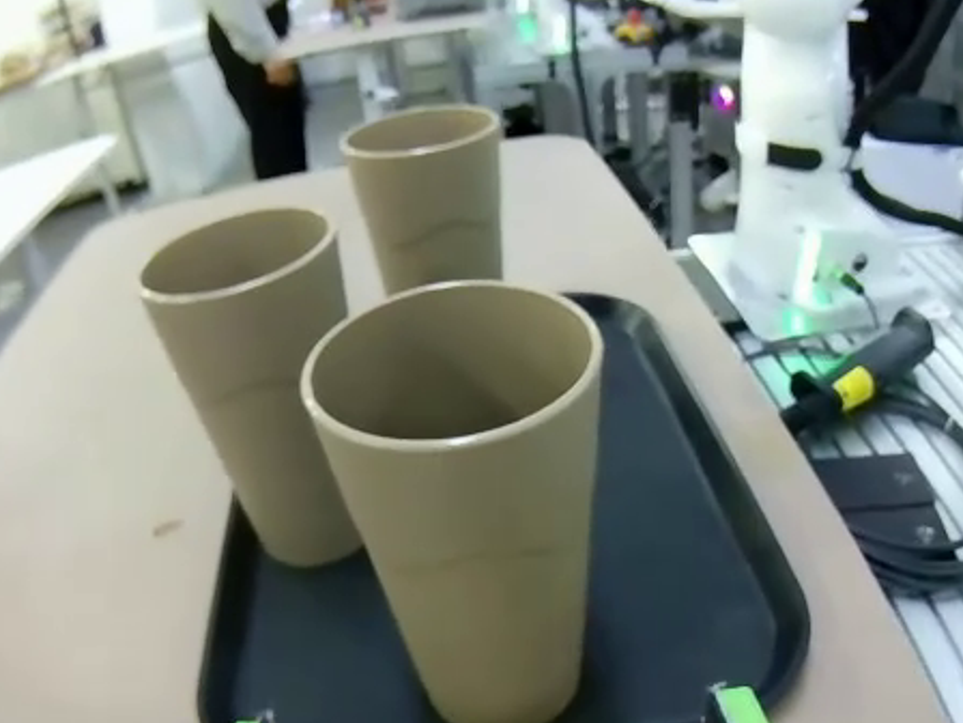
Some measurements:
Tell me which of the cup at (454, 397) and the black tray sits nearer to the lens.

cup

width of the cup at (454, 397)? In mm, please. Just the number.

72

